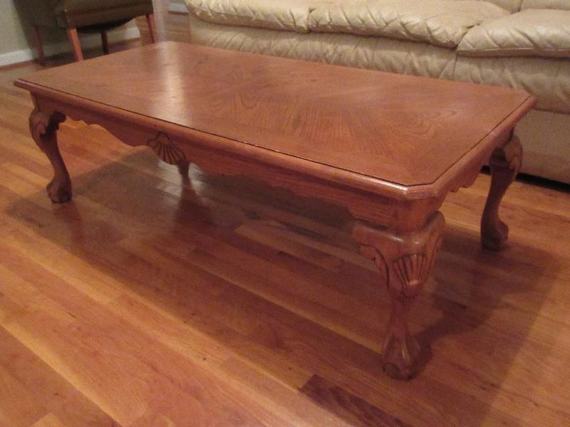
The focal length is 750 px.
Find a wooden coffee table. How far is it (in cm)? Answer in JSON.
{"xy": [307, 141], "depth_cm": 167.4}
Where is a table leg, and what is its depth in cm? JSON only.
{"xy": [401, 283], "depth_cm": 160.3}
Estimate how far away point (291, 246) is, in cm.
219.4
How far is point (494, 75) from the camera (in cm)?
237.7
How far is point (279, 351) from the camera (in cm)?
181.2
